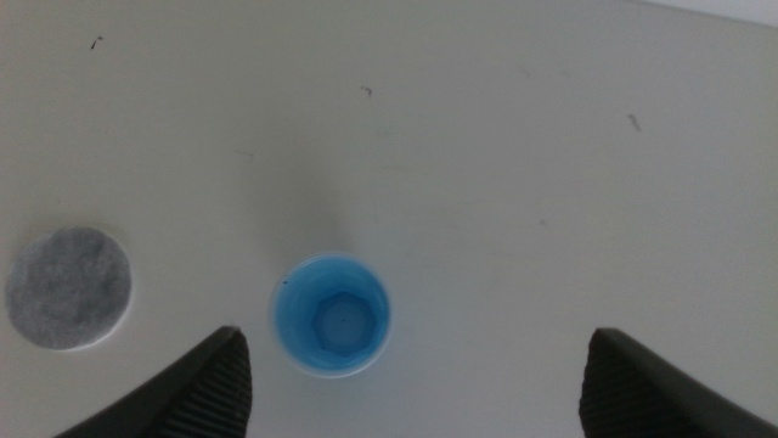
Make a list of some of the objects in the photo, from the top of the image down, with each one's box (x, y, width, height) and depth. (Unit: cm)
1. gray round pad: [5, 228, 126, 121]; 38.5 cm
2. blue plastic cup: [271, 254, 119, 123]; 38.8 cm

